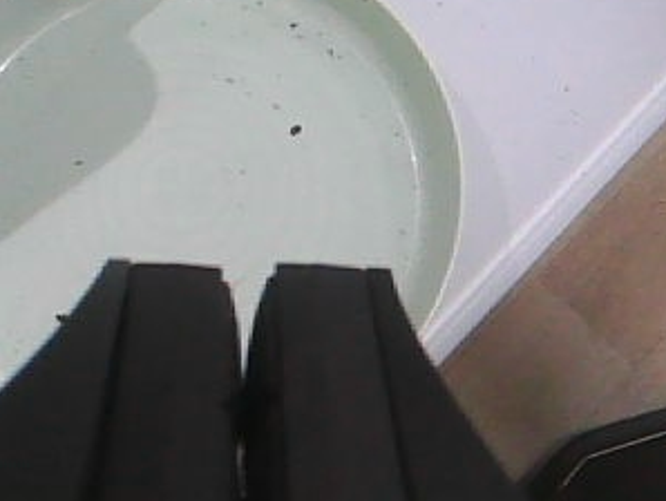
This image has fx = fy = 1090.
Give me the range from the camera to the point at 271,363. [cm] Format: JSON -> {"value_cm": 9.8}
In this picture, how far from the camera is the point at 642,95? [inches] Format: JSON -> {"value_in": 15.2}
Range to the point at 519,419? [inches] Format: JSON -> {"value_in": 46.4}
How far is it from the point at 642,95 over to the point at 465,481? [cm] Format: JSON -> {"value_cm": 32.4}
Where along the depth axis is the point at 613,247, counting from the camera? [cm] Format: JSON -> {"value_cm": 123.4}
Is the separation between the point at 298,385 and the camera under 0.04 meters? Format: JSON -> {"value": false}
